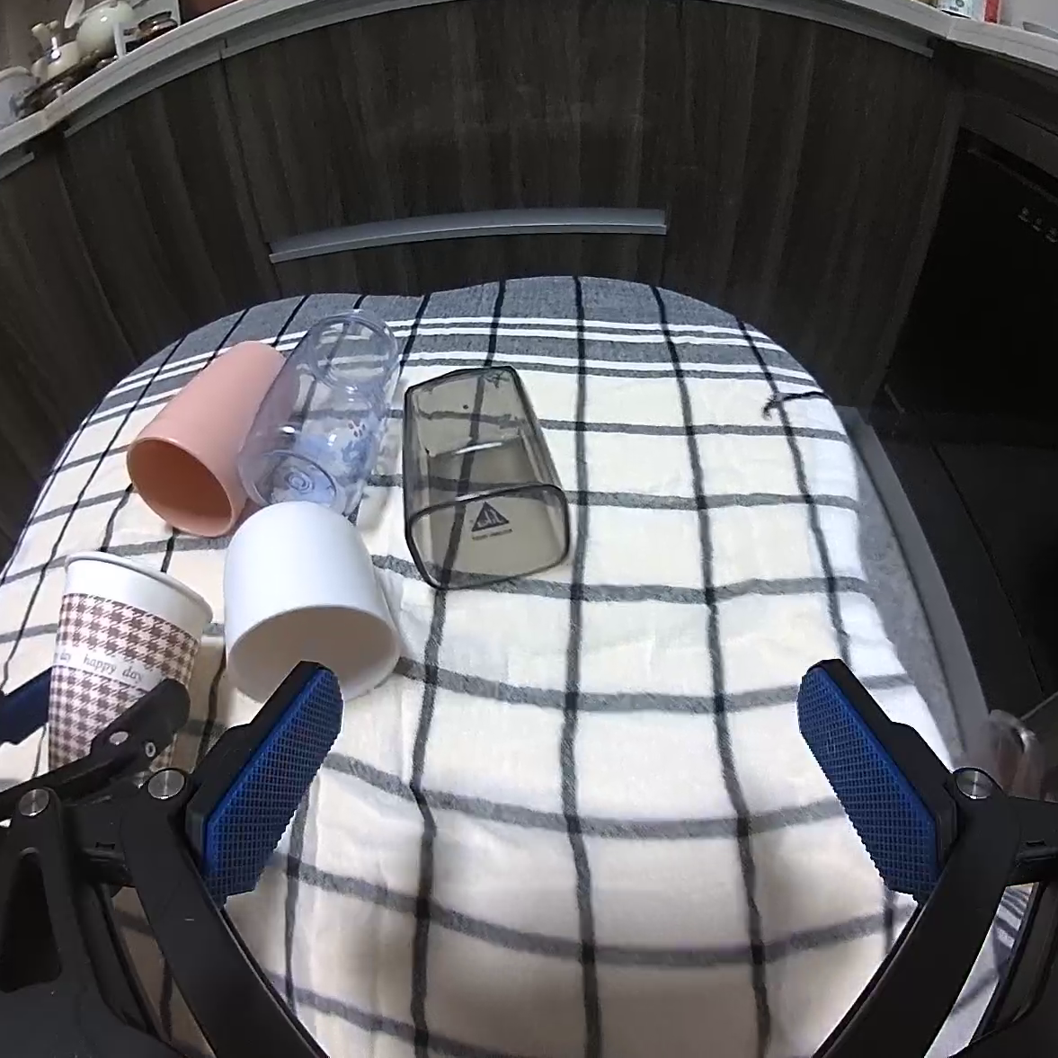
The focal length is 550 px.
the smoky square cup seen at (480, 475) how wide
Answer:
It's about 6.2 cm across.
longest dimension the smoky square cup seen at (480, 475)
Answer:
Around 10.5 cm long.
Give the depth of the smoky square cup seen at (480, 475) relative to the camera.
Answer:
Estimated at 21.8 cm.
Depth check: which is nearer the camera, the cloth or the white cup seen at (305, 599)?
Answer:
The white cup is nearer the lens.
